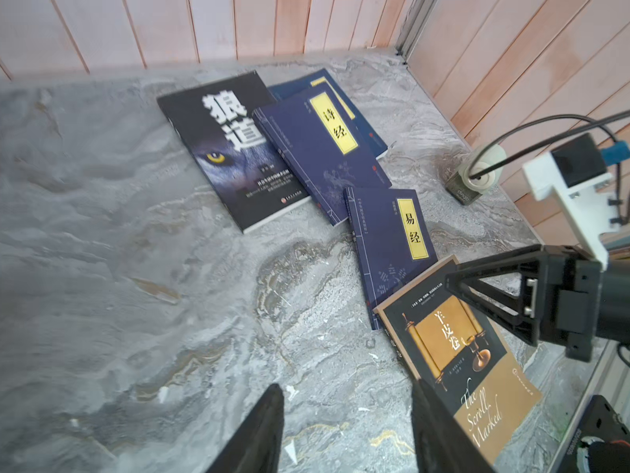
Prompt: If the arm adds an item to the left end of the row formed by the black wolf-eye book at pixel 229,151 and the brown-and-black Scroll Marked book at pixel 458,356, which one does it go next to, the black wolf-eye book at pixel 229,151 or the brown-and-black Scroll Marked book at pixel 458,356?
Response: the black wolf-eye book

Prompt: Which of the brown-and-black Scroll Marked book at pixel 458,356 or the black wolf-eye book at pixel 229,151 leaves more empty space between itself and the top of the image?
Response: the brown-and-black Scroll Marked book

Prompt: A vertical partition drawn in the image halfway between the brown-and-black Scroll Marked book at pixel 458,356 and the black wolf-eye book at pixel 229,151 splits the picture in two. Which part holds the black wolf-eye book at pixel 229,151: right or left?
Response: left

